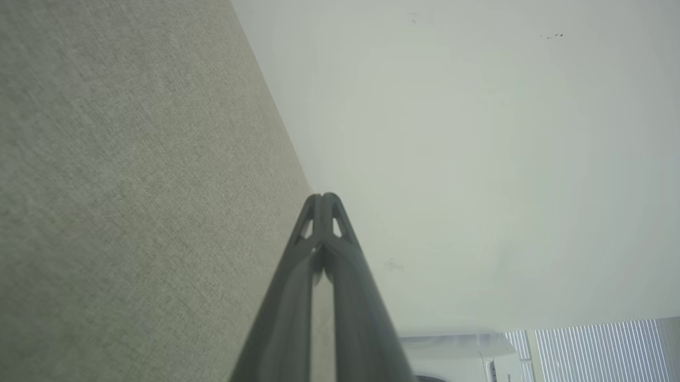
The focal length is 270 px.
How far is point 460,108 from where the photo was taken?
606mm

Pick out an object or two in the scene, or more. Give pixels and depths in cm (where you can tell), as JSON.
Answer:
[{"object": "pale wall", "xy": [481, 130], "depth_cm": 63.8}, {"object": "white appliance", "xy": [469, 357]}]

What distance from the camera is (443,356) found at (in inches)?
47.30

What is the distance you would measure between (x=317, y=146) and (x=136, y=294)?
0.551 m

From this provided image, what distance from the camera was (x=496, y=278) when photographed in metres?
0.975

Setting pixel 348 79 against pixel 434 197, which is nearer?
pixel 348 79

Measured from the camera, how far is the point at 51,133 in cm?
12.0

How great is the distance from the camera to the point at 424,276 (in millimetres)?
978

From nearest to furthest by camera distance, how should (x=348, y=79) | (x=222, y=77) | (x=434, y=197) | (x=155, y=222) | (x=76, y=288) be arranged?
(x=76, y=288)
(x=155, y=222)
(x=222, y=77)
(x=348, y=79)
(x=434, y=197)

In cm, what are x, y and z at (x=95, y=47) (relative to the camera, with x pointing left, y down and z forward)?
(14.0, -8.2, 14.4)

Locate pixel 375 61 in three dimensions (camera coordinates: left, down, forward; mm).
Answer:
(-72, -268, 548)

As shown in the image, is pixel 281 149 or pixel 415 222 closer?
pixel 281 149

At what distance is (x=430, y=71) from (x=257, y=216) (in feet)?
1.560

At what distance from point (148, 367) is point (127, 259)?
0.066m

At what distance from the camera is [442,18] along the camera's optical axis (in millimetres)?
500

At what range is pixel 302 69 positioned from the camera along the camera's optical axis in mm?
562

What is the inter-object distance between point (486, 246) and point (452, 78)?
0.569m

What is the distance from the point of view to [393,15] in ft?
1.634
